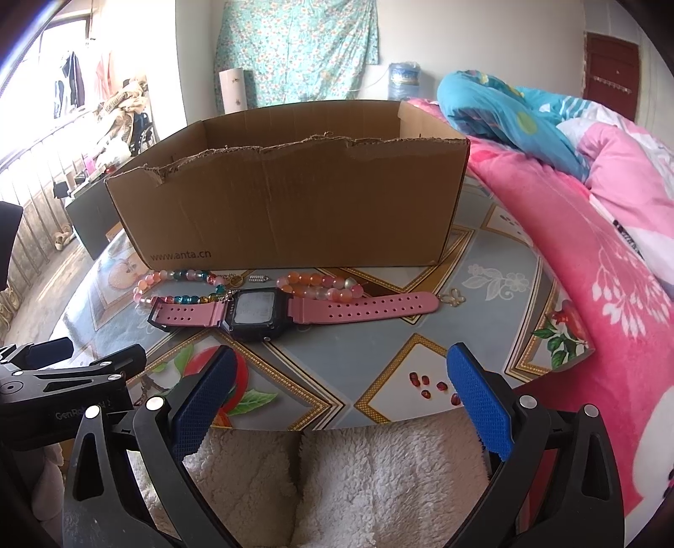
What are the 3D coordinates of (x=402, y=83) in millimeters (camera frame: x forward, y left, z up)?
(1197, -347, 1154)

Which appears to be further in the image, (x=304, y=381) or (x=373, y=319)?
(x=373, y=319)

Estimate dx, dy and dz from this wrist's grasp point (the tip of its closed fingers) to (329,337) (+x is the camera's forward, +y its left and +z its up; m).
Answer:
(0.013, 0.010, 0.003)

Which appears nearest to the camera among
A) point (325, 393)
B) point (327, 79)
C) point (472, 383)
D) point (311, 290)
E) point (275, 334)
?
point (472, 383)

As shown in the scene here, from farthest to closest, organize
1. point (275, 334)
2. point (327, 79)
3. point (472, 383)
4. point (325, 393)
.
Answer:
1. point (327, 79)
2. point (275, 334)
3. point (325, 393)
4. point (472, 383)

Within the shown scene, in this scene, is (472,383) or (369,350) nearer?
(472,383)

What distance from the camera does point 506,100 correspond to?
32.2 cm

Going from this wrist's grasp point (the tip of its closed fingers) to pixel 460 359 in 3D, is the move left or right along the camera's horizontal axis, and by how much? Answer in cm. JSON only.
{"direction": "right", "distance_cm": 4.5}

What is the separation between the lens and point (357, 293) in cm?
16.4

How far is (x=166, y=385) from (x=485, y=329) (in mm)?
195

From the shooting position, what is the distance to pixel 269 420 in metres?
0.106

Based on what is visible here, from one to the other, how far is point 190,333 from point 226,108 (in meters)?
2.071

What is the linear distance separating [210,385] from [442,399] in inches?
4.13

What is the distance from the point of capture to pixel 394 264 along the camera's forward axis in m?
0.186

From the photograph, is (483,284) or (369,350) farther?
(483,284)

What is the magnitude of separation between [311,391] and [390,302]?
72 millimetres

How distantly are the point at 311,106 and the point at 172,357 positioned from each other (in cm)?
30.2

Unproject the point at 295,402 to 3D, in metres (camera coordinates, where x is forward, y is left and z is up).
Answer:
(0.114, 0.024, -0.061)

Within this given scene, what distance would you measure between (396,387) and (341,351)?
0.035m

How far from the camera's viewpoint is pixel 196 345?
137 millimetres

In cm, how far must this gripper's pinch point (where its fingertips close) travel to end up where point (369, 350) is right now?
1.4

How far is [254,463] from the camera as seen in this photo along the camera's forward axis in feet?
0.298

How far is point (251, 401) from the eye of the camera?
0.371ft

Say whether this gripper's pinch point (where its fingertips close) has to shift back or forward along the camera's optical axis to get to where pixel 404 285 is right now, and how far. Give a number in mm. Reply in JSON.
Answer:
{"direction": "forward", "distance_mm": 44}

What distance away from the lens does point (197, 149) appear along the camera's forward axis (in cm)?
26.1

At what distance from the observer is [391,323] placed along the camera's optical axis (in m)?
0.149

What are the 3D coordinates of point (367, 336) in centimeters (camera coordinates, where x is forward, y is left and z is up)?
(14.2, -1.3, -3.3)
